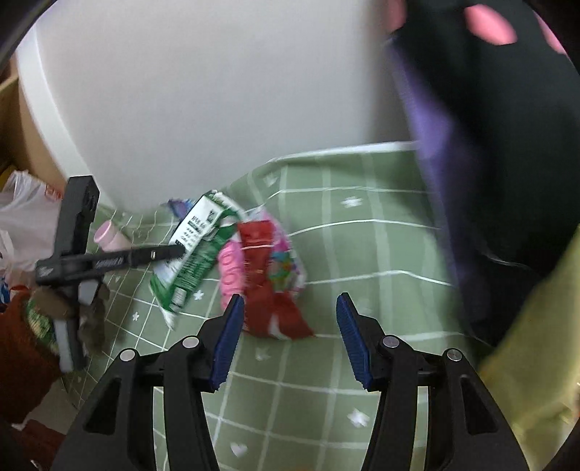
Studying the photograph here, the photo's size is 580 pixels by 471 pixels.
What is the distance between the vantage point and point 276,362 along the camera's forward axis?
0.612ft

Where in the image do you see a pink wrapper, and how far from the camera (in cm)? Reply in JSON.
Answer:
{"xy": [232, 275], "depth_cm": 23.0}

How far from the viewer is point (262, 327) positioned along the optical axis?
0.185 m

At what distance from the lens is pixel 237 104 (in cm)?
22.4

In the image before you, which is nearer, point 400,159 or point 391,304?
point 391,304

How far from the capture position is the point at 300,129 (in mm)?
242

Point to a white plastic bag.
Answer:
[22,207]

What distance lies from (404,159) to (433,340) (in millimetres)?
162

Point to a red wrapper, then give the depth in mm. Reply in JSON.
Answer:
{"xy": [265, 290], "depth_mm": 190}

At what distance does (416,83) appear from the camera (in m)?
0.129

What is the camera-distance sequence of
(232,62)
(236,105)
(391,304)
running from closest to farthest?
1. (391,304)
2. (232,62)
3. (236,105)

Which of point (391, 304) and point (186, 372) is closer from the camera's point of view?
point (186, 372)

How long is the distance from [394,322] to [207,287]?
0.685 feet

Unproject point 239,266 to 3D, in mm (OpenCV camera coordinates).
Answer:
(-53, 24, 234)

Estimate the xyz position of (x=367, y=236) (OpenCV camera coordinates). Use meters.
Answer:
(0.067, -0.007, 0.186)

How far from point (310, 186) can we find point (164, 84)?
0.770 feet

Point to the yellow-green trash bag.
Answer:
(537, 344)

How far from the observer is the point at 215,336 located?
0.081 metres

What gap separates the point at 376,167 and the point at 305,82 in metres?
0.119

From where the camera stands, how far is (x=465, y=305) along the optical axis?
0.158m

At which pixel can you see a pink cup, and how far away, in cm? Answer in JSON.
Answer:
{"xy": [109, 232], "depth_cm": 29.7}

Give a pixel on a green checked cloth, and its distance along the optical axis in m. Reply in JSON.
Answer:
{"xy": [363, 254], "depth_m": 0.184}

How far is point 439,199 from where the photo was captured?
15.5 cm
